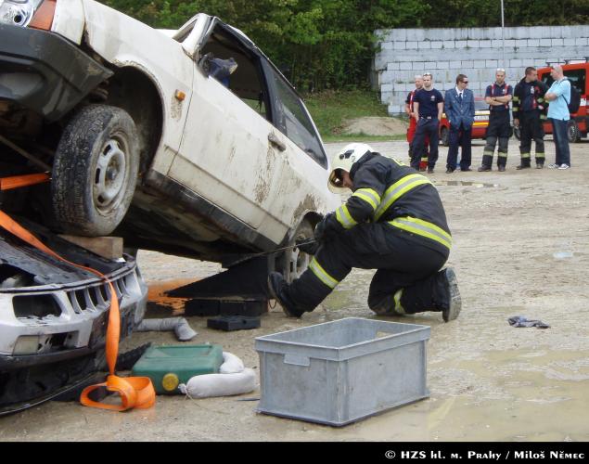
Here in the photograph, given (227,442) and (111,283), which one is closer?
(227,442)

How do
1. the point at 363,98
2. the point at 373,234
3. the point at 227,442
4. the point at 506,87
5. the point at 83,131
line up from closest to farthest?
1. the point at 227,442
2. the point at 83,131
3. the point at 373,234
4. the point at 506,87
5. the point at 363,98

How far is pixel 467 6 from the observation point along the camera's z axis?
208 ft

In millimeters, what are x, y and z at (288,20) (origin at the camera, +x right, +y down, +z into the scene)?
(-216, -8172, 58823)

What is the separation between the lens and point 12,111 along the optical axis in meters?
7.32

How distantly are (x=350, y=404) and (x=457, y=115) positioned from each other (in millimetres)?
20793

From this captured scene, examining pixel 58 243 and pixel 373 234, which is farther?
pixel 373 234

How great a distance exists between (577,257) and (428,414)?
7039mm

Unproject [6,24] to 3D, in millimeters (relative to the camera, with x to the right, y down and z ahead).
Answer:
(-1295, -934, 6843)

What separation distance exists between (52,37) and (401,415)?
2.34 meters

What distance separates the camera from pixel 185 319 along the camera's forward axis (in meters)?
10.2

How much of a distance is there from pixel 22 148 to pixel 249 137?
200 centimetres

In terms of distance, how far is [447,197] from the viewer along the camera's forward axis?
70.4 ft

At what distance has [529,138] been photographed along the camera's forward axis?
1062 inches

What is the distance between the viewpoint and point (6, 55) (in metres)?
6.78

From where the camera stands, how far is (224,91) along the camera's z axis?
30.3 ft

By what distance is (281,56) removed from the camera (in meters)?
60.5

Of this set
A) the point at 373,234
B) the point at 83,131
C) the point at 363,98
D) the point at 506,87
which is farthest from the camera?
the point at 363,98

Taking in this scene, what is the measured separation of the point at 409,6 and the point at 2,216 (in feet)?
188

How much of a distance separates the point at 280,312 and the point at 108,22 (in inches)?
152

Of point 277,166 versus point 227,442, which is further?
point 277,166

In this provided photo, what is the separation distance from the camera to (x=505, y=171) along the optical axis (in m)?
26.8

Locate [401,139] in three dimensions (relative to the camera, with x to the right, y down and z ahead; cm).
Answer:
(316, -274, 4503)
